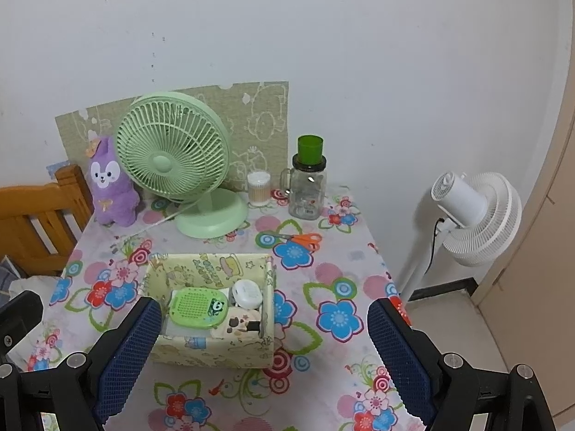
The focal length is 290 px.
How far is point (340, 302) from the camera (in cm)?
48.0
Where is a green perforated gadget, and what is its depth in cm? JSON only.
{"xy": [198, 308], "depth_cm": 42.1}
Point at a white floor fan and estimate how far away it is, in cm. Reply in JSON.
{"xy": [473, 221], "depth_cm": 63.0}
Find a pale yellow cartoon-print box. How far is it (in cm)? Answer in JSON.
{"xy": [214, 354], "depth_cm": 35.1}
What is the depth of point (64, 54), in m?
0.46
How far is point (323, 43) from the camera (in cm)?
53.1
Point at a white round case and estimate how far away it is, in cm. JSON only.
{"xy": [246, 293], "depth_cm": 43.7}
